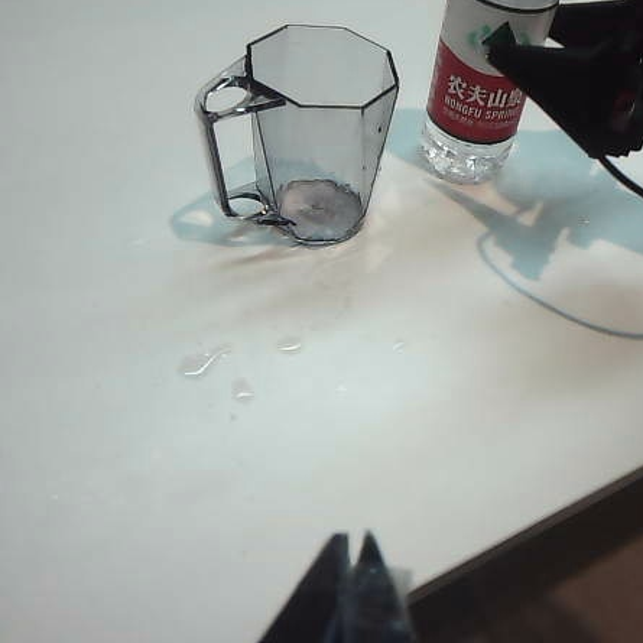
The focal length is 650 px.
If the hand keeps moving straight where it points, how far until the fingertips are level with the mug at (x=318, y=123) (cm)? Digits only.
26.8
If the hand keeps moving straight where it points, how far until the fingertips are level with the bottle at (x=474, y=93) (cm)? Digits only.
35.7
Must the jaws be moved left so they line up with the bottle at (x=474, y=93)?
No.
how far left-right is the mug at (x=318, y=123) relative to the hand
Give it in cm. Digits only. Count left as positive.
4.3
